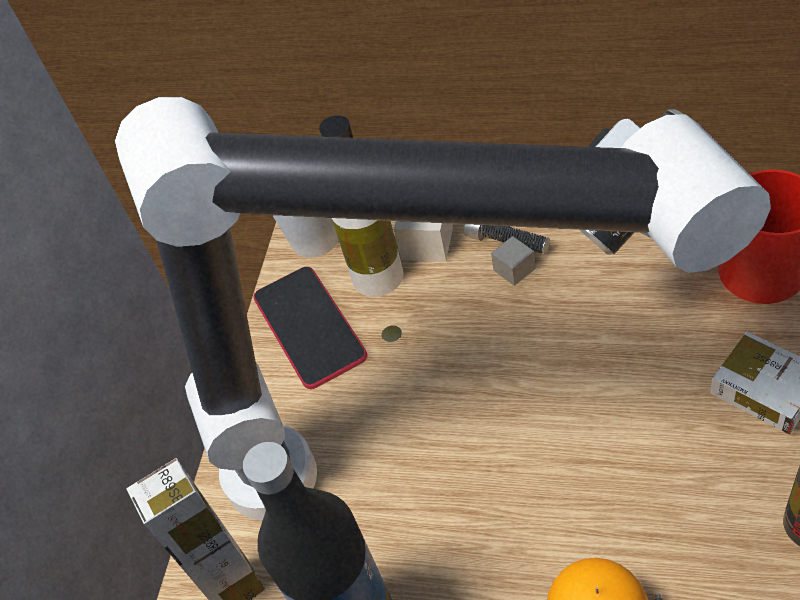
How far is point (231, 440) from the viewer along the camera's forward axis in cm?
84.2

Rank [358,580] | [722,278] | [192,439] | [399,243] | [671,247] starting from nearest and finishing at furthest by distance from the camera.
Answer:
[671,247], [358,580], [722,278], [399,243], [192,439]

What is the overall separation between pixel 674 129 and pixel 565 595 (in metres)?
0.39

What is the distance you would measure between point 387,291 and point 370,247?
0.259ft

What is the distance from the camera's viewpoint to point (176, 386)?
1.46 meters

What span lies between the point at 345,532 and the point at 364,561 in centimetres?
4.9

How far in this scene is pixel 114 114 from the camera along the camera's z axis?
2.90 meters

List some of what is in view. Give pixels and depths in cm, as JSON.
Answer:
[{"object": "bottle", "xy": [309, 535], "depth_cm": 68.9}, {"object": "mug", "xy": [769, 252], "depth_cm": 95.0}]

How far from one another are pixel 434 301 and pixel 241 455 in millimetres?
316

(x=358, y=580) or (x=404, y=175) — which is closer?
(x=404, y=175)

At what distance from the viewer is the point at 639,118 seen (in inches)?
99.33

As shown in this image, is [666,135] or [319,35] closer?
[666,135]

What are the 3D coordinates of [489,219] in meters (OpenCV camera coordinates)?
(0.058, -0.052, 0.635)

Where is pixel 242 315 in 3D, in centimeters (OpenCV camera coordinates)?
(-12.4, 1.2, 77.0)

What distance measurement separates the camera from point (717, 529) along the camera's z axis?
0.87 meters

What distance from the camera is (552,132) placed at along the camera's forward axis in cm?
254.4

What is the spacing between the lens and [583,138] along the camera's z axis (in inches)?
98.89

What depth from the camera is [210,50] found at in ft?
9.89
